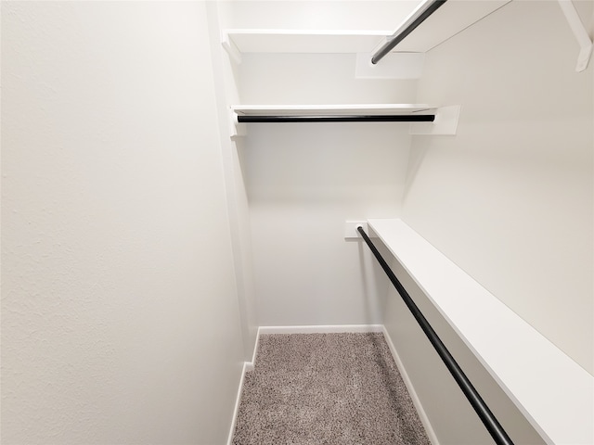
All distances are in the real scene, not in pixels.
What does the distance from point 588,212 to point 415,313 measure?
0.57m

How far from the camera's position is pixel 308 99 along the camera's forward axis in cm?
142

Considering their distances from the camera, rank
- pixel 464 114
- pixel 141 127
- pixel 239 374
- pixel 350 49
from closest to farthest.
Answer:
pixel 141 127 → pixel 464 114 → pixel 350 49 → pixel 239 374

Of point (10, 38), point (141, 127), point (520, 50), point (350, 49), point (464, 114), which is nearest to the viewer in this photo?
point (10, 38)

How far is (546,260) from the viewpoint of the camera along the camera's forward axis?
67cm

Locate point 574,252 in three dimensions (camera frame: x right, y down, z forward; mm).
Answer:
(713, 77, 604)

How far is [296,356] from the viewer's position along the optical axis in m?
1.77

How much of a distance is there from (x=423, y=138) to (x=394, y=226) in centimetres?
55

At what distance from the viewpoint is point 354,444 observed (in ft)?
4.16

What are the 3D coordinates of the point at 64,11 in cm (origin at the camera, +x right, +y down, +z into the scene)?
(-36, -33, 37)

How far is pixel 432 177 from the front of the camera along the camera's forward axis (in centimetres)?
124

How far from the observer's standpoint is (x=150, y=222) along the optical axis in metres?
0.59

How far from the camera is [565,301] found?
2.05 ft

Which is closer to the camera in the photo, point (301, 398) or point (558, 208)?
point (558, 208)

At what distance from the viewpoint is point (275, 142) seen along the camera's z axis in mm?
1483

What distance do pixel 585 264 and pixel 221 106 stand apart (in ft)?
4.29

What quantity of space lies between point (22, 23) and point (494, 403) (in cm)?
152

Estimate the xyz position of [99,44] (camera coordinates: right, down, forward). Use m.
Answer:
(-0.36, -0.33, 0.43)

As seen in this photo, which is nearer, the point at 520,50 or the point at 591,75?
the point at 591,75

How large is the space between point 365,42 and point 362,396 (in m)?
2.02

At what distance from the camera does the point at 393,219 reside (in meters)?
1.65

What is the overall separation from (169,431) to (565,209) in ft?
4.09

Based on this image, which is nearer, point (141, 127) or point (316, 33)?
point (141, 127)
